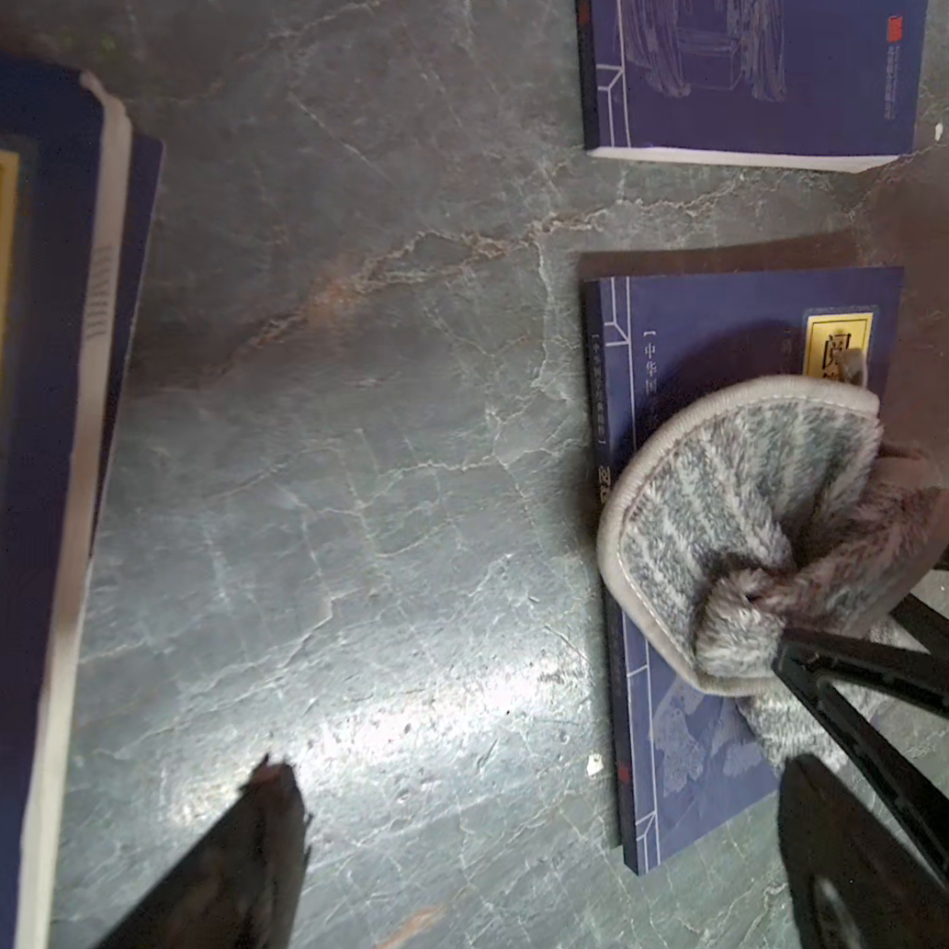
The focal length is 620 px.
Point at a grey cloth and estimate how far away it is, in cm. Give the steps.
Position in the image: (773, 522)
Endpoints: (662, 427), (873, 626)
Size in the image = √((873 − 662)² + (626 − 427)²) = 290 px
Actual size ≈ 9.4 cm
Depth = focal length × actual size ÷ size in the image = 620 × 9.4 ÷ 290 = 20.1 cm
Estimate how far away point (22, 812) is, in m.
0.105
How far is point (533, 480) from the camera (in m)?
0.190
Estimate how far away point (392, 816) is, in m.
0.176
